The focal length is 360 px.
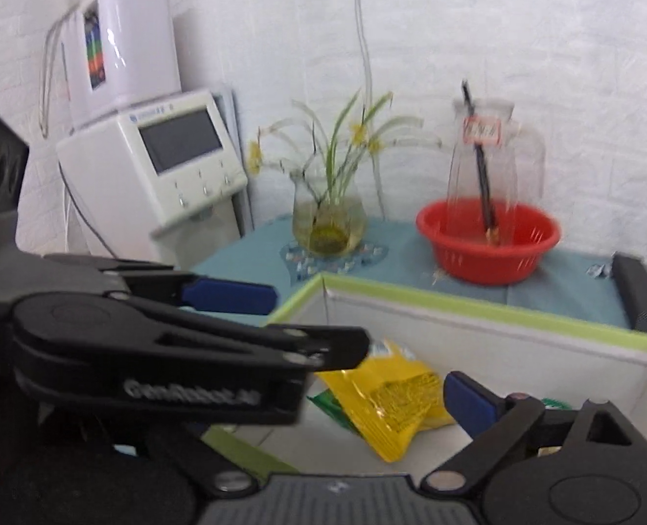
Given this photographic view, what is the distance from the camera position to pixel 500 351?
236mm

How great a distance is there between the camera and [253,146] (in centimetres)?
54.5

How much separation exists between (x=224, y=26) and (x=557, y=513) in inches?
31.46

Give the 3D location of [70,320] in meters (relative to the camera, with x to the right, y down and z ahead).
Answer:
(-0.064, 0.014, 0.075)

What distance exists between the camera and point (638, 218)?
37.6cm

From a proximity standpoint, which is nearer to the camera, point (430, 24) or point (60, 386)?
point (60, 386)

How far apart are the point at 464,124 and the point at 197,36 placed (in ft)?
1.972

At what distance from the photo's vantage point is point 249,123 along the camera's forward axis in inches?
26.91

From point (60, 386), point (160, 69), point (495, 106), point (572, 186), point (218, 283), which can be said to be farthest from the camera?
point (160, 69)

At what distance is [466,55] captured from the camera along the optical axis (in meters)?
0.426

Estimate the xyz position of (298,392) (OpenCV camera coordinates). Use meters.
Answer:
(-0.007, 0.034, 0.090)

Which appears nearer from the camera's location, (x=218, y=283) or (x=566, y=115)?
(x=218, y=283)

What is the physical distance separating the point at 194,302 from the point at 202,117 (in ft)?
1.880

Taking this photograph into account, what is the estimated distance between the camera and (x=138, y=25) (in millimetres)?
506

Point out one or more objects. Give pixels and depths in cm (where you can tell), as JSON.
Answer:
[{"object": "green box", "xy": [476, 303], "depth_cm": 23.5}, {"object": "red basket", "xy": [488, 240]}]

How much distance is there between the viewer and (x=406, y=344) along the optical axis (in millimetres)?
280

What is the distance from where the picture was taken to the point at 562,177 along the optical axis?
42.9cm

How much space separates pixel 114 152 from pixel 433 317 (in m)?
0.600
